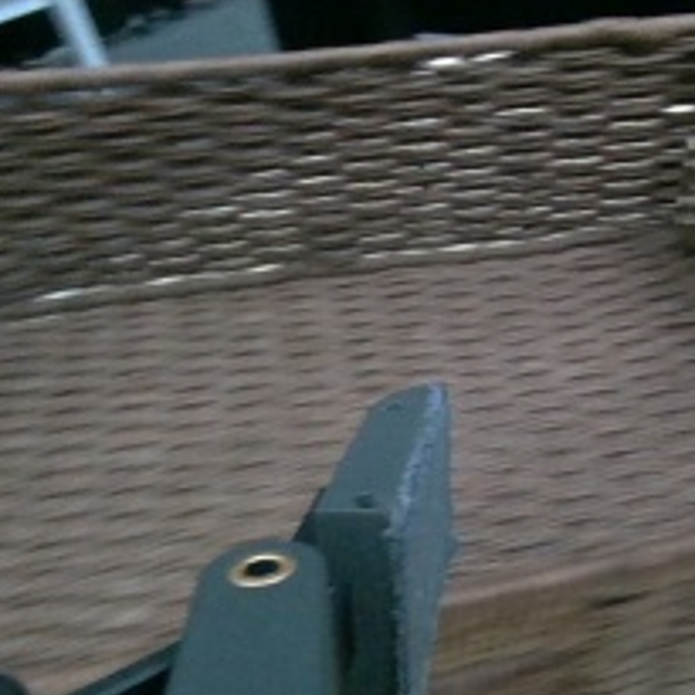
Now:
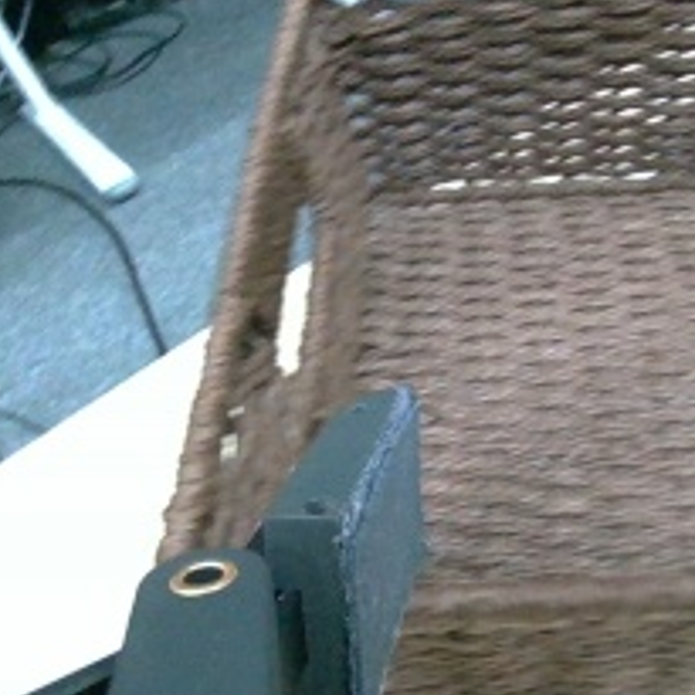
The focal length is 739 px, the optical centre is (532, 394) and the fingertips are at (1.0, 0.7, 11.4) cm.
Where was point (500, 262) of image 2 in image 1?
[104, 368]
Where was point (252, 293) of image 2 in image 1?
out of view
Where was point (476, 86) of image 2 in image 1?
[45, 195]
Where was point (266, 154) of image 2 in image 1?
out of view
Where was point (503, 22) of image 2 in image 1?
[44, 131]
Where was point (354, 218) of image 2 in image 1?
out of view
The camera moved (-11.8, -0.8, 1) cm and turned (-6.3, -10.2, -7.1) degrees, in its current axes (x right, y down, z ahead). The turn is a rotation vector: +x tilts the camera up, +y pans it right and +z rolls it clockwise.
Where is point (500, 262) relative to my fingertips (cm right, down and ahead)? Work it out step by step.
In image 1: (104, 368)
Lens distortion: small
Without the rotation = (104, 368) rotated by (6.3, 10.2, 7.1) degrees = (271, 250)
Disparity in x = 271 - 500 = -229 px
Pixels from centre = 271 - 532 = -261 px
Depth = (focal length × move right - pixels from centre × move ahead) / disparity = (739 × (-11.8) - (-261) × 1) / (-229) = (-8720.2 - (-261)) / (-229) = -8459.2 / (-229) = 36.9 cm
Right of the camera = (x - centre x) × depth / focal length = (500 - 532) × 36.9 / 739 = -1.6 cm
Down from the camera = (y - centre y) × depth / focal length = (262 - 394) × 36.9 / 739 = -6.6 cm
From the fingertips = (right, down, depth) - fingertips = (-1.6, -6.6, 36.9) - (1.0, 0.7, 11.4) = (-2.6, -7.3, 25.5) cm
Between the fingers? no
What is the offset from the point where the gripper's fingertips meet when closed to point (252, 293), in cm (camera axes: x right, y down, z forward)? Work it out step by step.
In image 1: out of view, so can't triangulate
Depth by eye ≈ 20.9 cm
Right of the camera = (x - centre x) × depth / focal length = (252 - 532) × 20.9 / 739 = -7.9 cm
Down from the camera = (y - centre y) × depth / focal length = (293 - 394) × 20.9 / 739 = -2.9 cm
From the fingertips = (right, down, depth) - fingertips = (-7.9, -2.9, 20.9) - (1.0, 0.7, 11.4) = (-8.9, -3.6, 9.5) cm
Between the fingers? no
